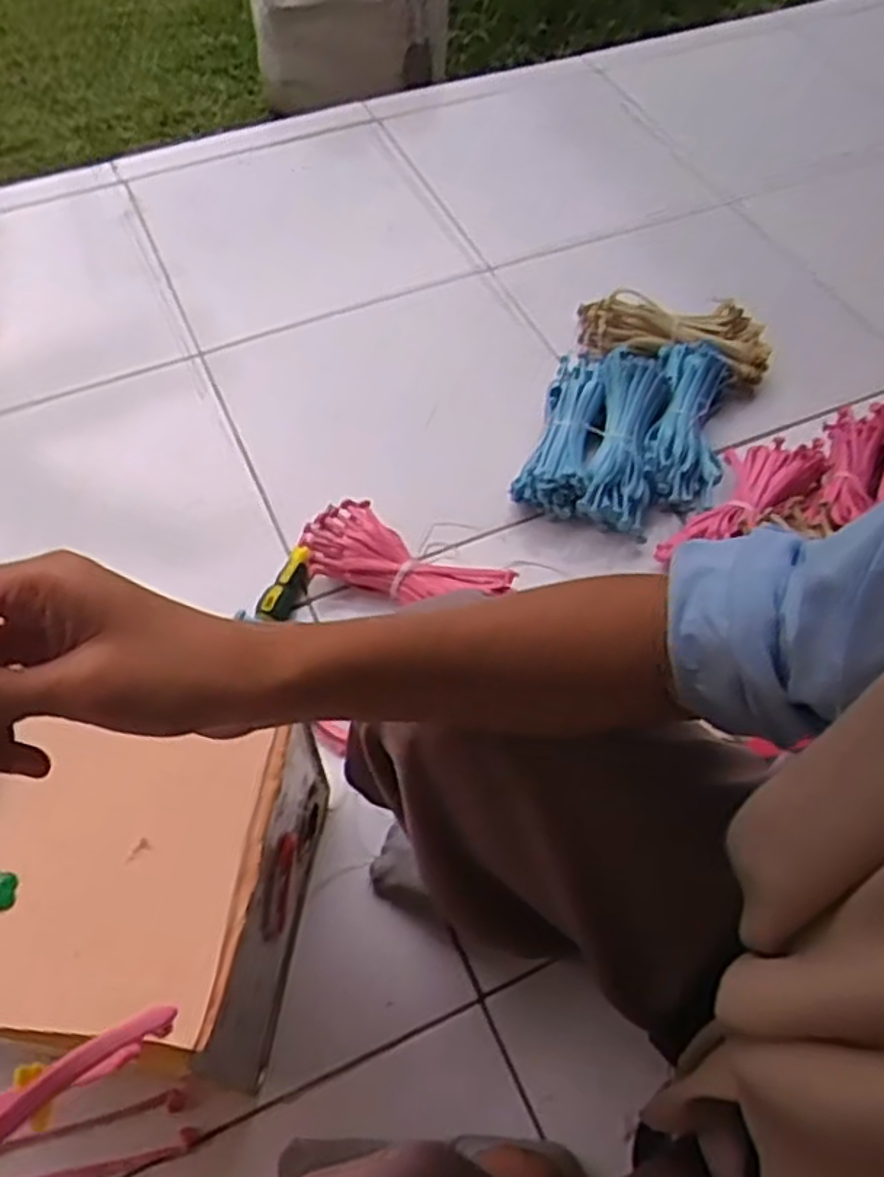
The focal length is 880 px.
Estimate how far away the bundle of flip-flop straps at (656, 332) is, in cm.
105.8
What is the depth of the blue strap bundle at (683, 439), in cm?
97.7
